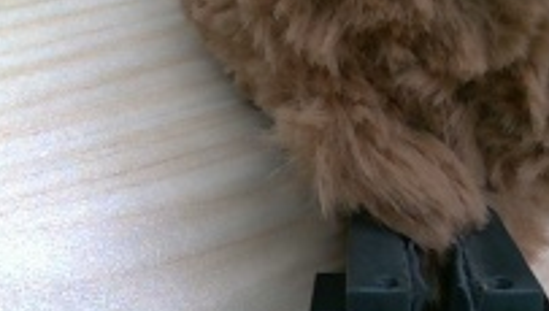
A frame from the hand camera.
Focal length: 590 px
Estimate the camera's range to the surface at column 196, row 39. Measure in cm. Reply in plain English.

Roughly 14.3 centimetres.

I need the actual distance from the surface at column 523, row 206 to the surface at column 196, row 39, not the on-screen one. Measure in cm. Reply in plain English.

Close to 8.5 centimetres.

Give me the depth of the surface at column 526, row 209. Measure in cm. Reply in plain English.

9.3 centimetres, roughly.

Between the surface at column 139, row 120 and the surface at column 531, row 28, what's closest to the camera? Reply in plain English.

The surface at column 531, row 28 is the nearer one.

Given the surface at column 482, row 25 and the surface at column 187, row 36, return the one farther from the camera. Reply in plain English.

The surface at column 187, row 36 sits farther back.

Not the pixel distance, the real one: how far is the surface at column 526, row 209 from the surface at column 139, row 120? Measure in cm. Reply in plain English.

I'd say 7.9 centimetres.

